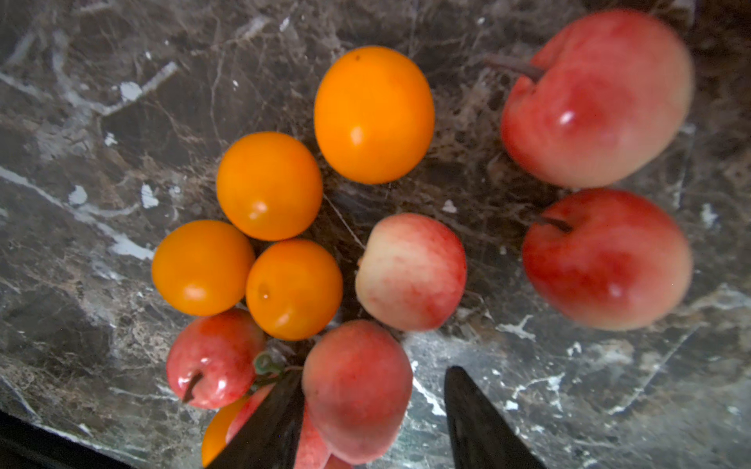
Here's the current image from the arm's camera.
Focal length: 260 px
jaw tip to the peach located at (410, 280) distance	0.047m
